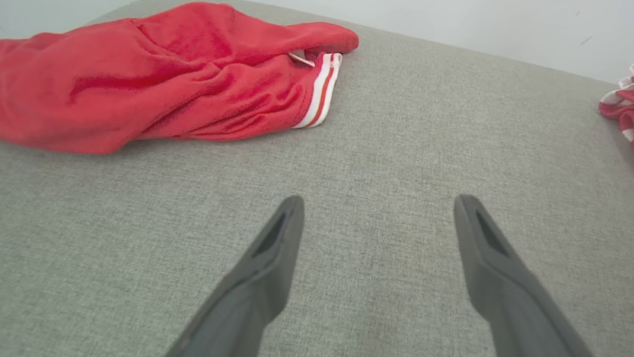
Q1. Camera distance of the spot at pixel (534,3)?
a) 52 cm
b) 25 cm
A1. a

Q2. Camera distance of the spot at pixel (39,23)?
a) 206 cm
b) 339 cm
c) 76 cm
d) 125 cm
A2. c

Q3. Camera distance of the spot at pixel (237,300)?
a) 5 cm
b) 8 cm
A3. b

Q4. Camera distance of the spot at pixel (316,30)?
a) 5 cm
b) 33 cm
c) 17 cm
d) 9 cm
A4. b

Q5. Camera distance of the spot at pixel (342,318)?
a) 33 cm
b) 18 cm
A5. b

Q6. Camera distance of the spot at pixel (484,40)?
a) 35 cm
b) 57 cm
A6. b

Q7. How much is the distance from the spot at pixel (484,40) to the spot at pixel (342,318)?
a) 56 cm
b) 105 cm
A7. a

Q8. Say the depth of the spot at pixel (482,72).
a) 9 cm
b) 4 cm
c) 36 cm
d) 18 cm
A8. c

